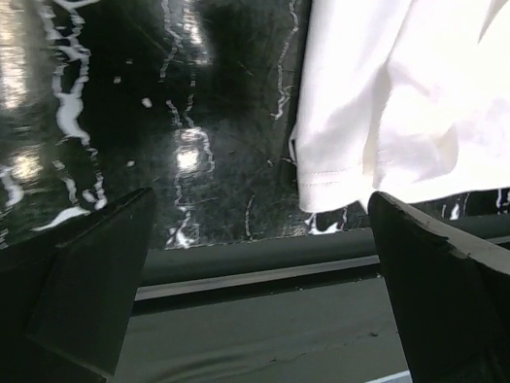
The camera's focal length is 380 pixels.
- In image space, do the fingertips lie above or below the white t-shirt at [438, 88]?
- The fingertips appear below the white t-shirt at [438, 88] in the shot.
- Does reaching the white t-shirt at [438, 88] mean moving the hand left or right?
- That's right.
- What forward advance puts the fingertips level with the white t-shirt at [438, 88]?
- Roughly 7.6 cm ahead of the tips.
